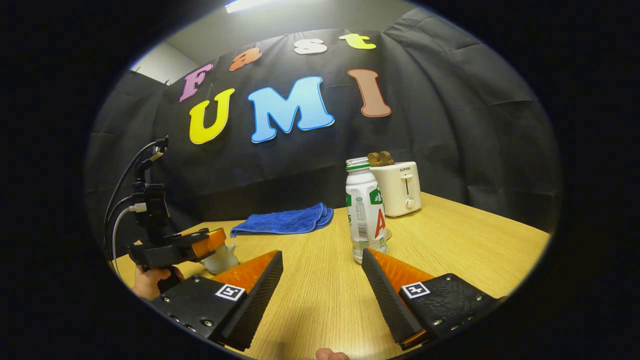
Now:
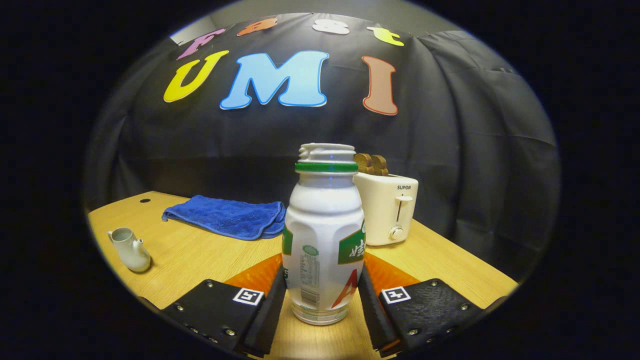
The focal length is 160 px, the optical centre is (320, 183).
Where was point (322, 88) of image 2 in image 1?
[328, 109]
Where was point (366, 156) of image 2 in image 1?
[375, 154]
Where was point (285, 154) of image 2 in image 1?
[317, 167]
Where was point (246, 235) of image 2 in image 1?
[305, 229]
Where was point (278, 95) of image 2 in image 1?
[296, 123]
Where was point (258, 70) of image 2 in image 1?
[271, 104]
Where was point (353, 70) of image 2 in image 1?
[345, 86]
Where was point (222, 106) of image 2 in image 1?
[253, 140]
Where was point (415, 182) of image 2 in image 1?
[413, 163]
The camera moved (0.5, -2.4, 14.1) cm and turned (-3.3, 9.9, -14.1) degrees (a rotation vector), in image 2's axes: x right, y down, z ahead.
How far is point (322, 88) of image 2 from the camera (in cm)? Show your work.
Same point in image 1: (328, 109)
Lens distortion: too large to triangulate
Depth by eye ~ 43.3 cm
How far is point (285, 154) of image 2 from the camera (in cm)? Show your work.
Same point in image 1: (317, 167)
Lens distortion: small
Corrected for the turn = (317, 167) rotated by (3.3, -9.9, 14.1) degrees = (294, 154)
Shift in x = 294 - 285 = 9 px, too small to triangulate
Depth by eye ~ 46.1 cm
